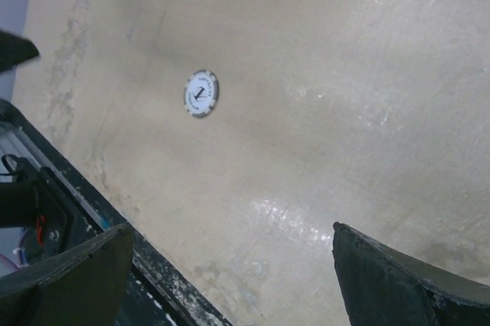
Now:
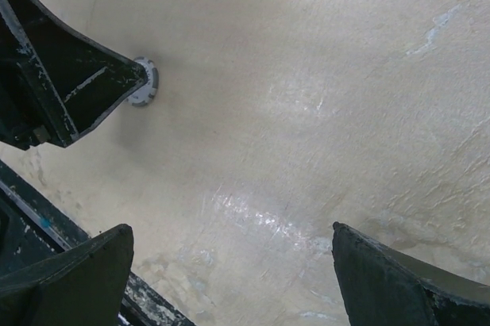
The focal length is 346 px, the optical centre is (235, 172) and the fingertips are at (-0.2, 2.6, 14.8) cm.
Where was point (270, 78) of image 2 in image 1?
[332, 93]
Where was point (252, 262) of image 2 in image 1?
[305, 278]
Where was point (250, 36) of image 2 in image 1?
[313, 51]
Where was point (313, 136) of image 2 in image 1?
[375, 153]
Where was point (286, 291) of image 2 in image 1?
[339, 310]
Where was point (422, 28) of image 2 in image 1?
out of view
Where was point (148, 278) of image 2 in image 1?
[200, 284]
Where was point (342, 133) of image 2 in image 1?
[407, 151]
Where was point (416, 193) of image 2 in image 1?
out of view
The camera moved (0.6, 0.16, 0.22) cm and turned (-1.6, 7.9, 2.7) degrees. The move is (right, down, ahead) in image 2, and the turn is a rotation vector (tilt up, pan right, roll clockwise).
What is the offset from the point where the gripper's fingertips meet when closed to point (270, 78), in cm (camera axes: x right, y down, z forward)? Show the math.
Match in image 1: (332, 93)
Lens distortion: small
Corrected for the turn = (332, 93) rotated by (1.6, -7.9, -2.7) degrees = (279, 82)
Parallax in x = 279 - 270 = 9 px, too small to triangulate
Depth by eye ~ 21.8 cm
Right of the camera = (x - centre x) * depth / focal length = (270 - 235) * 21.8 / 346 = 2.2 cm
Down from the camera = (y - centre y) * depth / focal length = (78 - 172) * 21.8 / 346 = -5.9 cm
Offset = (right, down, depth) - fingertips = (2.2, -5.9, 21.8) - (-0.2, 2.6, 14.8) = (2.4, -8.5, 7.0) cm
Between the fingers? no
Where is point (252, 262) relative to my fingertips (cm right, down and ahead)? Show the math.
Match in image 1: (305, 278)
Lens distortion: small
Corrected for the turn = (305, 278) rotated by (1.6, -7.9, -2.7) degrees = (261, 263)
Parallax in x = 261 - 252 = 9 px, too small to triangulate
Depth by eye ~ 22.9 cm
Right of the camera = (x - centre x) * depth / focal length = (252 - 235) * 22.9 / 346 = 1.1 cm
Down from the camera = (y - centre y) * depth / focal length = (262 - 172) * 22.9 / 346 = 6.0 cm
Offset = (right, down, depth) - fingertips = (1.1, 6.0, 22.9) - (-0.2, 2.6, 14.8) = (1.3, 3.4, 8.1) cm
Between the fingers? no
